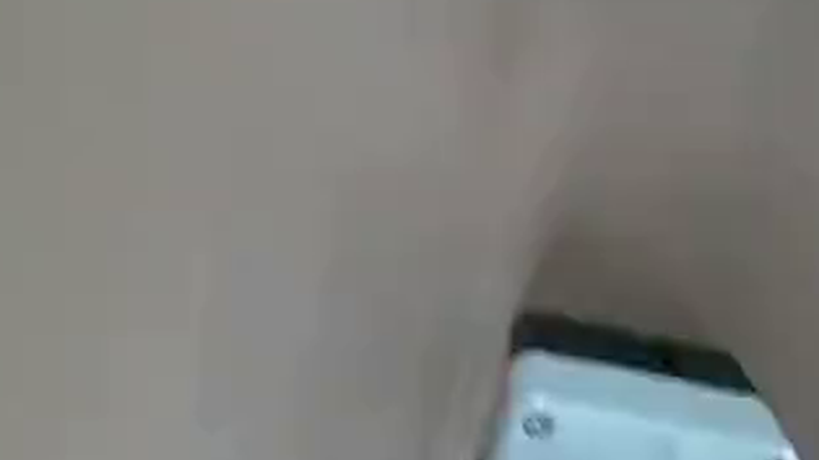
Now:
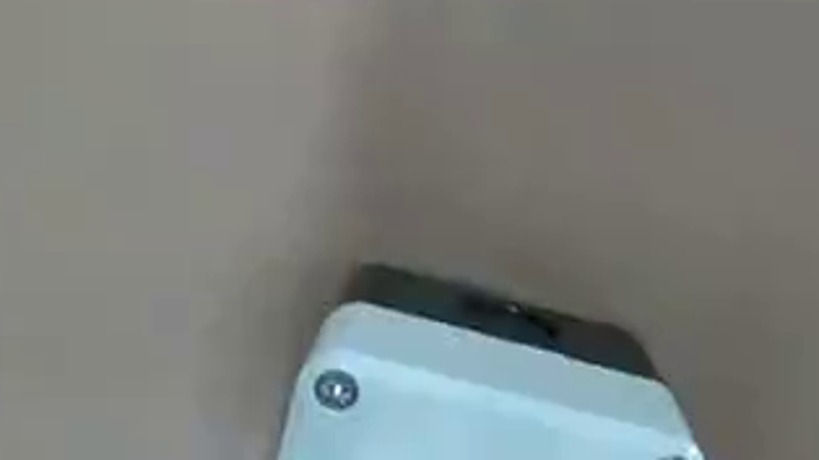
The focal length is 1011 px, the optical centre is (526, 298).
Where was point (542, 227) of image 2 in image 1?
[654, 275]
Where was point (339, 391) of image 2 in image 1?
[539, 426]
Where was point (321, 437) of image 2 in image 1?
[526, 458]
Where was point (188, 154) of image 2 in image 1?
[383, 235]
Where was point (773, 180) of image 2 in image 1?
out of view
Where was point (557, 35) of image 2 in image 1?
[663, 130]
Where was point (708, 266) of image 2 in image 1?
[785, 298]
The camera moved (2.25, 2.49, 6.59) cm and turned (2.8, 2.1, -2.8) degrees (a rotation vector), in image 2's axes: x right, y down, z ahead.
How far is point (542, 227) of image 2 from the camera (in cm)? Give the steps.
Same point in image 1: (654, 275)
Lens distortion: small
Corrected for the turn = (654, 275) rotated by (-2.8, -2.1, 2.8) degrees = (616, 330)
Disparity in y = 330 - 227 = 103 px
Pixels from centre = 330 - 298 = 32 px
Depth = (focal length × move down - pixels from centre × move ahead) / disparity = (1011 × 2.49 - 32 × 6.59) / 103 = (2517.39 - 210.88) / 103 = 2306.51 / 103 = 22.4 cm
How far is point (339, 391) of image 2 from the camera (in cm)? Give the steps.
Same point in image 1: (539, 426)
Lens distortion: small
Corrected for the turn = (539, 426) rotated by (-2.8, -2.1, 2.8) degrees = (494, 476)
Disparity in x = 494 - 339 = 155 px
Pixels from centre = 494 - 526 = -32 px
Depth = (focal length × move right - pixels from centre × move ahead) / disparity = (1011 × 2.25 - (-32) × 6.59) / 155 = (2274.75 - (-210.88)) / 155 = 2485.63 / 155 = 16.0 cm
